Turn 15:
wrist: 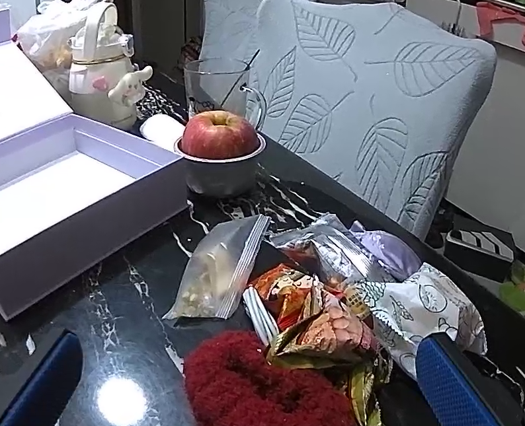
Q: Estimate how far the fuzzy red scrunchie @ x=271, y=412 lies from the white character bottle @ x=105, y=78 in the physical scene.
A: The actual distance between the white character bottle @ x=105, y=78 and the fuzzy red scrunchie @ x=271, y=412 is close to 466 millimeters.
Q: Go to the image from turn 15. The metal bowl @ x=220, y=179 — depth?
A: Along the camera's viewing axis, the metal bowl @ x=220, y=179 is 406 millimeters out.
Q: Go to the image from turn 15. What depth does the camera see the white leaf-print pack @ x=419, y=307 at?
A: Relative to the camera, the white leaf-print pack @ x=419, y=307 sits at a depth of 242 millimeters.
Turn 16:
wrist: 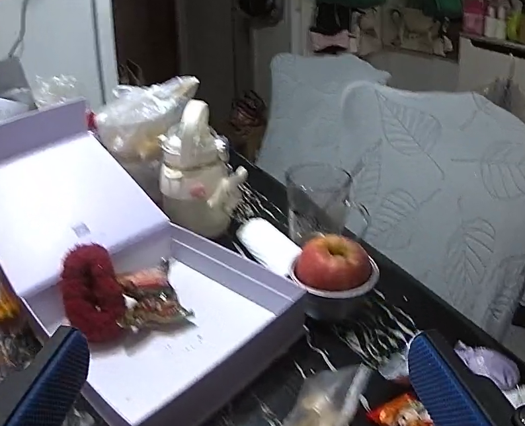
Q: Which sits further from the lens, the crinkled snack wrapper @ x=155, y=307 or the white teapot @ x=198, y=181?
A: Between the crinkled snack wrapper @ x=155, y=307 and the white teapot @ x=198, y=181, the one that lies farther from the camera is the white teapot.
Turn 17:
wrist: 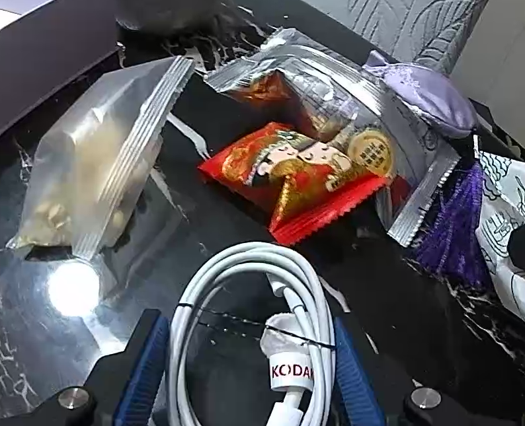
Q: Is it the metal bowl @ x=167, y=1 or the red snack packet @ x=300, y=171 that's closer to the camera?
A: Looking at the metal bowl @ x=167, y=1 and the red snack packet @ x=300, y=171, what sits nearer the lens is the red snack packet.
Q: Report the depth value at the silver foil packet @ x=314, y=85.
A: The estimated depth of the silver foil packet @ x=314, y=85 from the camera is 171 millimeters.
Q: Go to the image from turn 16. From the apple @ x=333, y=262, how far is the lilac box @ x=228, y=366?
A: From the apple @ x=333, y=262 to the lilac box @ x=228, y=366 it is 149 millimeters.
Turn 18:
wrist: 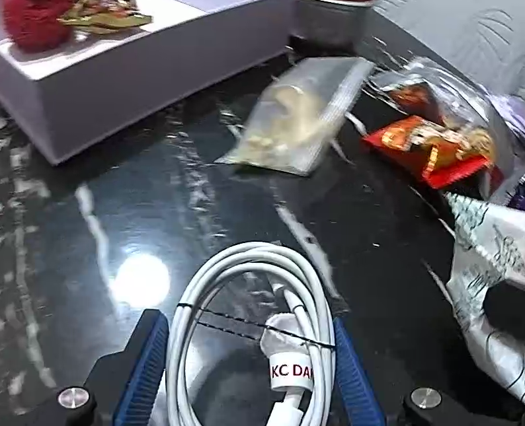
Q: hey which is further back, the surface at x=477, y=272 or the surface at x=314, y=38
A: From the camera's viewpoint, the farther of the surface at x=477, y=272 and the surface at x=314, y=38 is the surface at x=314, y=38.
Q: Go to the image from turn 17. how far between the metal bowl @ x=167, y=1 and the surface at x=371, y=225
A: A string stretched from the metal bowl @ x=167, y=1 to the surface at x=371, y=225 would measure 182 millimeters.
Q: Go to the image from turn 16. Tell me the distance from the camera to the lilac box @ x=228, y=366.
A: The image puts the lilac box @ x=228, y=366 at a depth of 325 millimeters.
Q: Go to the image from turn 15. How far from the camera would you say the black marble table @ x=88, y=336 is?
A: From where the picture was taken, the black marble table @ x=88, y=336 is about 270 millimeters away.
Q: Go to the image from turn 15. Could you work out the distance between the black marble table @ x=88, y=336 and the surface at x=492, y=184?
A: The black marble table @ x=88, y=336 and the surface at x=492, y=184 sit about 1662 millimeters from each other.
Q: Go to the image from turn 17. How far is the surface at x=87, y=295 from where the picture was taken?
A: By my estimate, the surface at x=87, y=295 is 146 millimeters from the camera.
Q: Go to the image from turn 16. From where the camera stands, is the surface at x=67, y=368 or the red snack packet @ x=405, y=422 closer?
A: In the depth comparison of the surface at x=67, y=368 and the red snack packet @ x=405, y=422, the closer one is the surface at x=67, y=368.
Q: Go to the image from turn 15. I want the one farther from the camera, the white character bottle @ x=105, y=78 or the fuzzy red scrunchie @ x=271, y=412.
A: Comparing the fuzzy red scrunchie @ x=271, y=412 and the white character bottle @ x=105, y=78, the more distant object is the white character bottle.
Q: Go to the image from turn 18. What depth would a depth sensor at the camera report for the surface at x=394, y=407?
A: Along the camera's viewing axis, the surface at x=394, y=407 is 77 millimeters out.
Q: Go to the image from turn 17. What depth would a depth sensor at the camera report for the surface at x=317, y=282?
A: The z-distance from the camera to the surface at x=317, y=282 is 120 millimeters.
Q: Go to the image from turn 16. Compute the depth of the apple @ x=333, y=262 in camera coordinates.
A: The camera sees the apple @ x=333, y=262 at a depth of 402 millimeters.
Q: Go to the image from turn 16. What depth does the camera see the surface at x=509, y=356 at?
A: From the lens, the surface at x=509, y=356 is about 368 millimeters away.
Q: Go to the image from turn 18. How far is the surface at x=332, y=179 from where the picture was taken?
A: Measured from the camera, the surface at x=332, y=179 is 234 millimeters away.
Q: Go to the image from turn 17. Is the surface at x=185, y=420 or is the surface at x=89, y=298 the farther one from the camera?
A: Of the pair the surface at x=185, y=420 and the surface at x=89, y=298, the one farther out is the surface at x=89, y=298.
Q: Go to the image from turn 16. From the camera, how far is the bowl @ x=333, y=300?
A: The camera sees the bowl @ x=333, y=300 at a depth of 398 millimeters.
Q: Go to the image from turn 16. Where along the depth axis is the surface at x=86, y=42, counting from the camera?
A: The surface at x=86, y=42 lies at roughly 986 millimeters from the camera.
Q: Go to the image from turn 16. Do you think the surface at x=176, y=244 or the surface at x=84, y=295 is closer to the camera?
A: Between the surface at x=176, y=244 and the surface at x=84, y=295, the one that comes first in depth is the surface at x=84, y=295.
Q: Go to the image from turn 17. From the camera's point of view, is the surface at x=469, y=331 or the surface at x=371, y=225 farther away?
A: When the surface at x=371, y=225 and the surface at x=469, y=331 are compared by camera distance, the farther is the surface at x=371, y=225.
